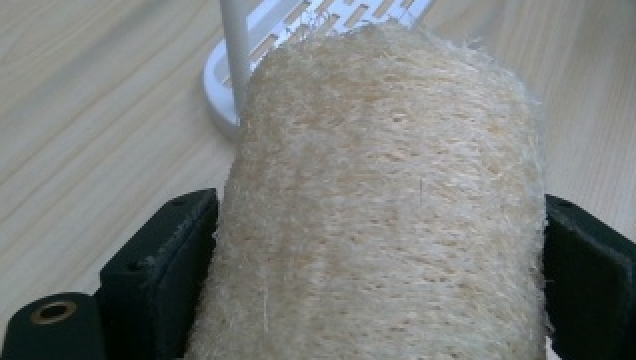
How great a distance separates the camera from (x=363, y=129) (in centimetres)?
6.9

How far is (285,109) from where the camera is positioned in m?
0.075

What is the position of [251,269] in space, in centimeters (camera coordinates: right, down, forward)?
(-1.0, 1.4, 6.7)

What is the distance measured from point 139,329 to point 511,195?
0.204 feet

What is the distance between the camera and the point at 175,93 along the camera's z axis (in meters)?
0.206

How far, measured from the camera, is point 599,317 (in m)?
0.069

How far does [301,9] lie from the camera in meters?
0.235

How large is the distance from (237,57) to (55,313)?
10.5 centimetres

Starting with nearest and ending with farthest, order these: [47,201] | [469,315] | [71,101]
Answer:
[469,315], [47,201], [71,101]

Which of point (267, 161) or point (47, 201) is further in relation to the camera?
point (47, 201)

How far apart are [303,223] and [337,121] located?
0.69 inches

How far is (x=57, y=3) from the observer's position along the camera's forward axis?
0.755 ft

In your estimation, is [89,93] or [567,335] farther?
[89,93]

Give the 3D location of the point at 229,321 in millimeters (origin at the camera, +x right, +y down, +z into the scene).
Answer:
(-13, 21, 65)

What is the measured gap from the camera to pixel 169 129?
196 millimetres

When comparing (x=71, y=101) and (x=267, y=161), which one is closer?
(x=267, y=161)

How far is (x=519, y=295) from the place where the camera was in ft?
0.216

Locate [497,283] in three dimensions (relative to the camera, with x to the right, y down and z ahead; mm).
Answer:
(27, 15, 64)

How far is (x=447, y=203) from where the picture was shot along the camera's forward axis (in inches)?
2.56

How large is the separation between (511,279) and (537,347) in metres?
0.012

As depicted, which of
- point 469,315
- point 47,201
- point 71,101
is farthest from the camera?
point 71,101

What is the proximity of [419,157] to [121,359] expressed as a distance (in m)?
0.056

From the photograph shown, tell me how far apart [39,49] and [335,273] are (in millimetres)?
220
